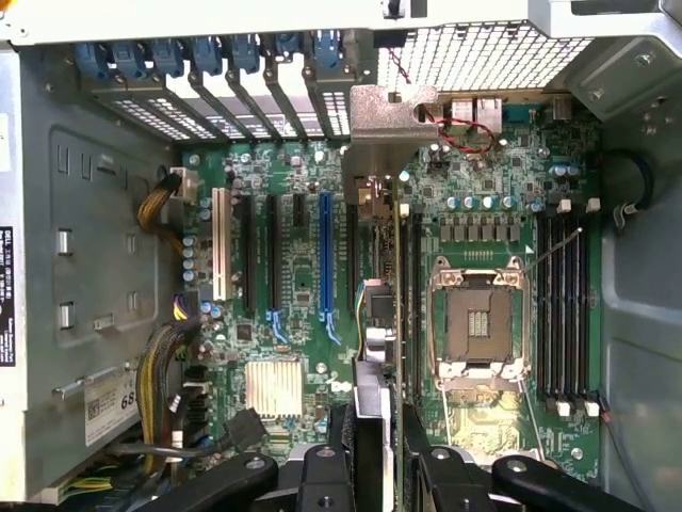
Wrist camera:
Input: Could you estimate how far the green motherboard at <501, 160> is from the camera?
Output: 12.5 inches
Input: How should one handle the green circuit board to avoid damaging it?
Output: Ground oneself and hold its edges
Input: So how far away from us is the point at <331, 61> in this picture?
Output: 8.1 inches
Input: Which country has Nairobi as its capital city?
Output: Kenya
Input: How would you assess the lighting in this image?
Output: The scene is brightly lit, with some overexposed areas along the top edge.
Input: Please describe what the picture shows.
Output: The picture shows the inside of an open computer case with a green motherboard, slots, and cables, while a black gripper extends from the bottom edge and a circuit card is seen edge-on near the centre.
